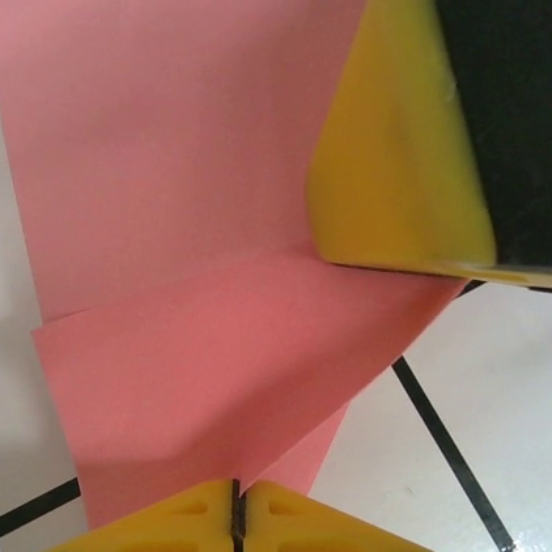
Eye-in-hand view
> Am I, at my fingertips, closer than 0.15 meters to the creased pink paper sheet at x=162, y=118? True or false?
true
